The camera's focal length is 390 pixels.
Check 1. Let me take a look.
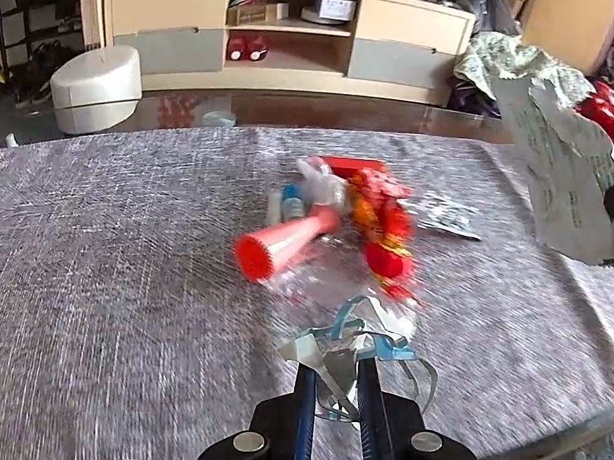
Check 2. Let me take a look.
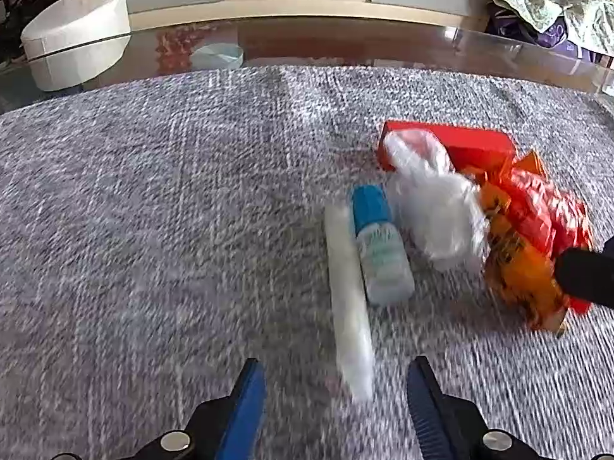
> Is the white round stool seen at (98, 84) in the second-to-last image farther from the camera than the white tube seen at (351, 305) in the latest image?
Yes.
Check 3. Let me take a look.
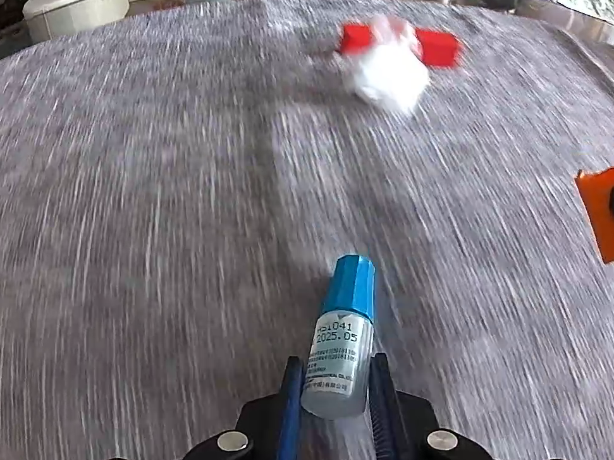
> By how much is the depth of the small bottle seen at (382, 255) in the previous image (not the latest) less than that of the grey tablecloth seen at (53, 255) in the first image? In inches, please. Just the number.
4
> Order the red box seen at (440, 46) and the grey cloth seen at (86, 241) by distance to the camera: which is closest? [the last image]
grey cloth
